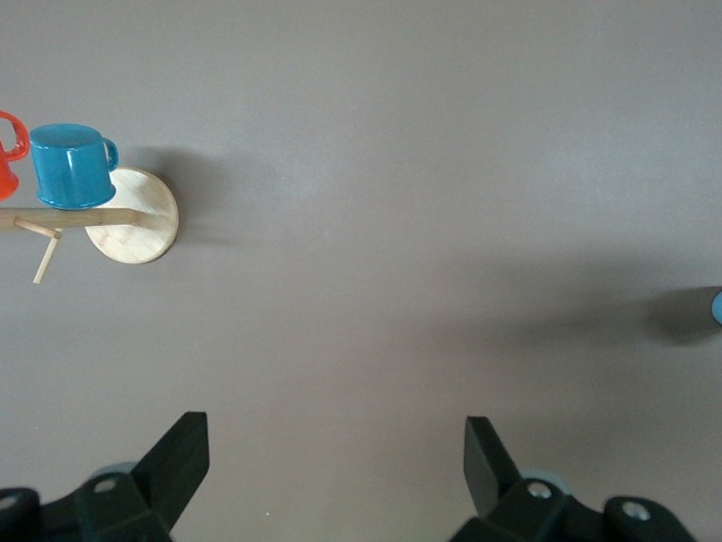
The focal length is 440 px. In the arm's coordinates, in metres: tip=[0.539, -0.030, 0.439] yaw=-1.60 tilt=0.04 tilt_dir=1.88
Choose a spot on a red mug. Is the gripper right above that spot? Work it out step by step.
Red mug: at (8, 180)
Going straight down, the gripper lands at: (370, 287)
Gap right in the image ≈ -0.287 m
Gap up in the image ≈ 0.126 m
Image right, in the arm's axes = (cos(yaw), sin(yaw)) = (cos(-1.60), sin(-1.60)) = (-0.029, -1.000)
Image up, in the arm's axes = (-sin(yaw), cos(yaw)) = (1.000, -0.029)
Move = gap right * image right + gap up * image up = -0.287 * (-0.029, -1.000) + 0.126 * (1.000, -0.029) = (0.134, 0.283) m
Goal = tip + move = (0.539, -0.030) + (0.134, 0.283) = (0.673, 0.253) m
Length of the move = sqrt(0.134^2 + 0.283^2) = 0.313 m
Lined up (within 0.02 m)? 0.313 >= 0.02, so no
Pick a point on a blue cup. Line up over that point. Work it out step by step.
Blue cup: at (73, 158)
Going straight down, the gripper lands at: (370, 287)
Gap right in the image ≈ -0.293 m
Gap up in the image ≈ 0.158 m
Image right, in the arm's axes = (cos(yaw), sin(yaw)) = (cos(-1.60), sin(-1.60)) = (-0.029, -1.000)
Image up, in the arm's axes = (-sin(yaw), cos(yaw)) = (1.000, -0.029)
Move = gap right * image right + gap up * image up = -0.293 * (-0.029, -1.000) + 0.158 * (1.000, -0.029) = (0.166, 0.288) m
Goal = tip + move = (0.539, -0.030) + (0.166, 0.288) = (0.705, 0.258) m
Length of the move = sqrt(0.166^2 + 0.288^2) = 0.332 m
Lined up before moving (within 0.02 m)? 0.332 >= 0.02, so no
